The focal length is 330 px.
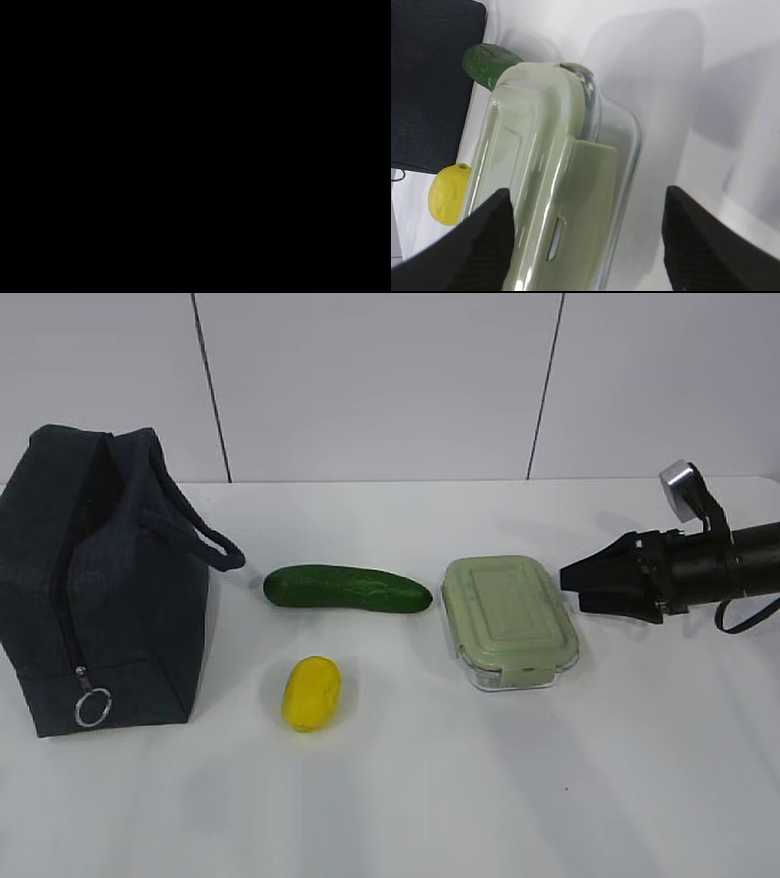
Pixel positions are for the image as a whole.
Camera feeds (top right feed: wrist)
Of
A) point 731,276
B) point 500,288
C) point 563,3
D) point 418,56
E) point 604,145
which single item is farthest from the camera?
point 418,56

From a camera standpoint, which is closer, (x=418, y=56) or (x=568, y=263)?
(x=568, y=263)

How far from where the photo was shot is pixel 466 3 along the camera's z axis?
427mm

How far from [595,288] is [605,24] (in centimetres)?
17.2

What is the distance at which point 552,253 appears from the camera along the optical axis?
0.469 ft

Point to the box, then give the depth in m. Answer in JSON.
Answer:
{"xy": [555, 193], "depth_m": 0.139}

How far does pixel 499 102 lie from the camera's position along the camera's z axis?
0.618 ft

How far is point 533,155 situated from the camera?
14.7 cm

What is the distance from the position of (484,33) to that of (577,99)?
356 mm

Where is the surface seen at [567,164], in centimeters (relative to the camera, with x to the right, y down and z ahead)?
(-0.8, 0.8, 13.8)

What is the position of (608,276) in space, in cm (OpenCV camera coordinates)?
(1.3, 7.4, 19.0)

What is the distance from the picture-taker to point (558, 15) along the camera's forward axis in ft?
0.955

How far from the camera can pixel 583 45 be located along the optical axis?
251mm

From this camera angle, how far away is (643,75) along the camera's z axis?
19.3 cm

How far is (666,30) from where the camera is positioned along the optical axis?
186 millimetres

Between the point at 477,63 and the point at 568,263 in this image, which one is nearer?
the point at 568,263

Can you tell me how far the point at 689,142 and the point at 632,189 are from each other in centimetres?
4.4

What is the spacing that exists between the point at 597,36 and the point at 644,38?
49 millimetres
